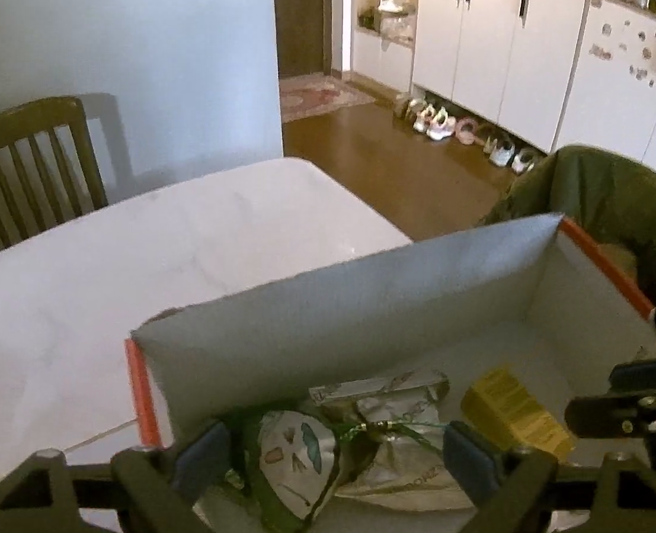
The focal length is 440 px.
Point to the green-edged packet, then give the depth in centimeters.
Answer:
[297, 460], 20.8 centimeters

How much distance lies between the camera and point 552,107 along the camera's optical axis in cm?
158.2

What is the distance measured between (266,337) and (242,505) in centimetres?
9.9

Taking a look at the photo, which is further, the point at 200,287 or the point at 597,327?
the point at 200,287

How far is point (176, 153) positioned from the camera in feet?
3.656

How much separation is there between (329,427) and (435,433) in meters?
0.062

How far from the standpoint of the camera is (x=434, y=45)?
202.7 centimetres

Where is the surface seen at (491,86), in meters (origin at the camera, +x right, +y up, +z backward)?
(0.744, 0.856, -1.820)

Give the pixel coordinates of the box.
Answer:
(347,299)

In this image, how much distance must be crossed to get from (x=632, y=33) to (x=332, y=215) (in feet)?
4.927

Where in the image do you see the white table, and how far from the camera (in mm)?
(80, 275), 408 mm

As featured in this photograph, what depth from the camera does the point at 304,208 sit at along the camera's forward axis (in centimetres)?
47.9

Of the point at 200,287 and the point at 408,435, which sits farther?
the point at 200,287

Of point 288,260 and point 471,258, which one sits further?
point 288,260

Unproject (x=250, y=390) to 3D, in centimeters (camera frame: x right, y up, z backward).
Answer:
(-4.7, -7.4, -25.4)

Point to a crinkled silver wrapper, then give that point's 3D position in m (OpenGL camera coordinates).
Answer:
(395, 394), at (0.041, -0.077, -0.254)

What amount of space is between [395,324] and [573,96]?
1.682 m

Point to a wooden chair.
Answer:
[15, 170]

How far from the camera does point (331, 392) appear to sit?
0.258 m

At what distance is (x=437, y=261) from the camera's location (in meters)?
0.261

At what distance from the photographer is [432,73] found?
2.118 meters

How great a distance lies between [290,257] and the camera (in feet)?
1.377
